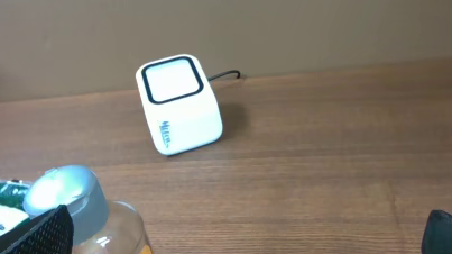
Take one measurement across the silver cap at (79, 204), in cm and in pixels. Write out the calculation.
Real size: about 3.5 cm
Endpoints: (39, 179), (105, 221)
Apparent size = sqrt((105 - 39)^2 + (221 - 179)^2) = 78 px
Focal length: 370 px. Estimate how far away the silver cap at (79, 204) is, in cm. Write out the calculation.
Distance = focal length * real size / apparent size = 370 * 3.5 / 78 = 16.6 cm
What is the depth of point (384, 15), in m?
0.560
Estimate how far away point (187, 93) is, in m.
0.467
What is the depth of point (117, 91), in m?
0.675
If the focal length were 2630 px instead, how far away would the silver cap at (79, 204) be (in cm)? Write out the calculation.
Distance = focal length * real size / apparent size = 2630 * 3.5 / 78 = 118.0 cm
